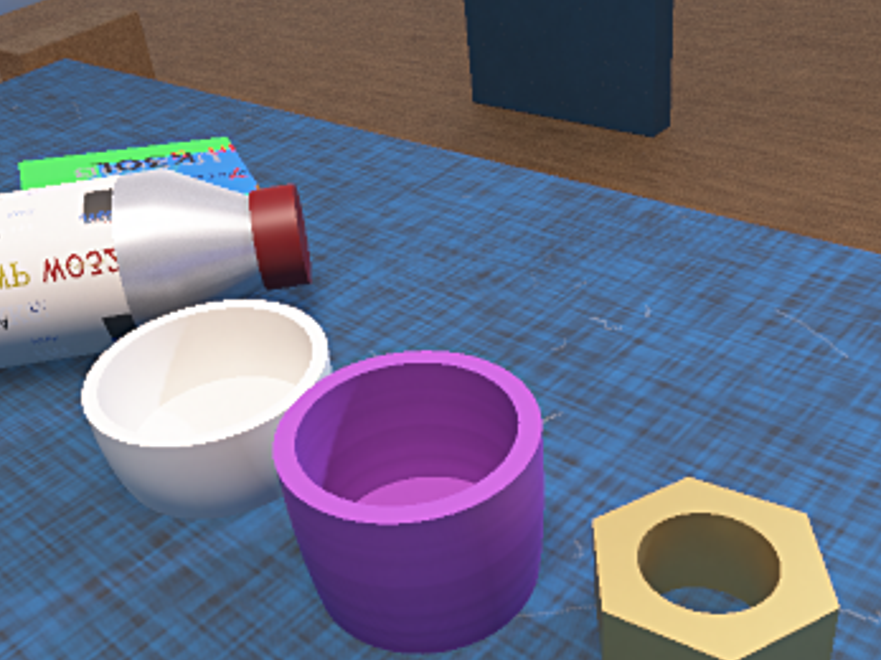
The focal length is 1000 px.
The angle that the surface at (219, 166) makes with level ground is 8°.
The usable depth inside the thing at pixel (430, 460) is 3.1 cm.
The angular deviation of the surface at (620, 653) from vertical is 0°.
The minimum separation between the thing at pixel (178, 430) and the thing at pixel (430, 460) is 1.3 cm.
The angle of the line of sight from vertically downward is 57°.
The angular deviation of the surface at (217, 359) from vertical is 8°.
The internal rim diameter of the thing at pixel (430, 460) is 4.4 cm.
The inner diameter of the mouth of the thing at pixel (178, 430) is 5.4 cm.
